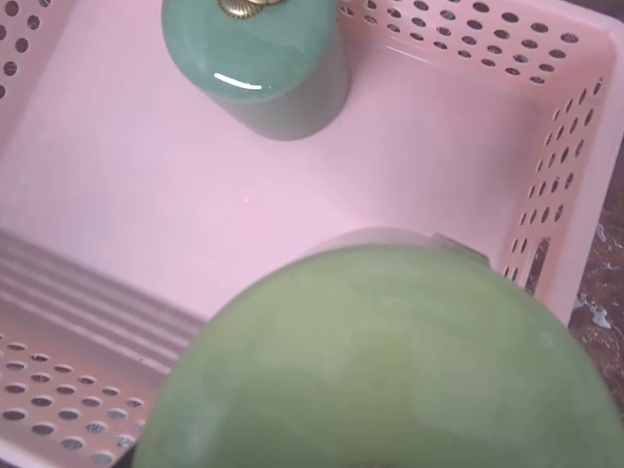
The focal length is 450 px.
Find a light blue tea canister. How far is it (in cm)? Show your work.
Location: (254, 43)
Opposite edges: (168, 50), (335, 19)
Apparent size = sqrt((335 - 168)^2 + (50 - 19)^2) = 170 px
Physical size: about 7.6 cm
Distance from the camera = focal length * physical size / apparent size = 450 * 7.6 / 170 = 20.1 cm
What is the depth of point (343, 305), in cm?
6.7
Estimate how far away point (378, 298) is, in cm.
6.8
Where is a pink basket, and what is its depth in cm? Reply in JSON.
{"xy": [6, 241], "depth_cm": 27.6}
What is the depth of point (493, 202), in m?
0.27
